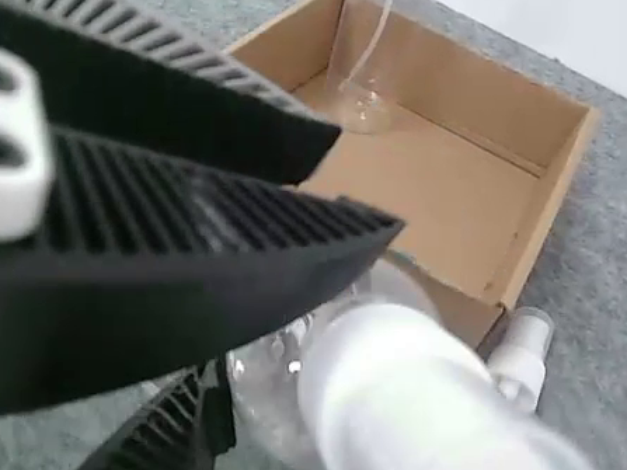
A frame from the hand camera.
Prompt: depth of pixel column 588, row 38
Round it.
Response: Around 43 centimetres

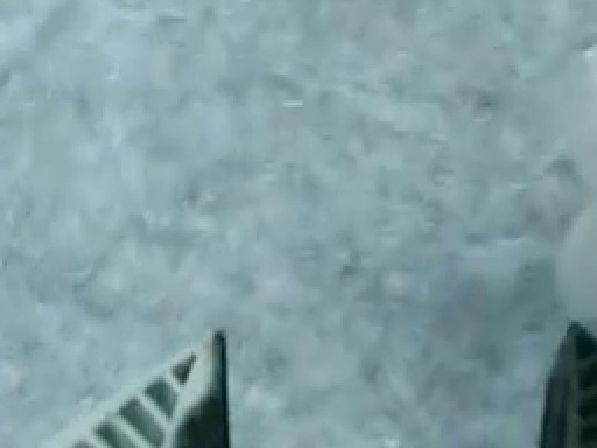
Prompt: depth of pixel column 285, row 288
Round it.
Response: Around 19 centimetres

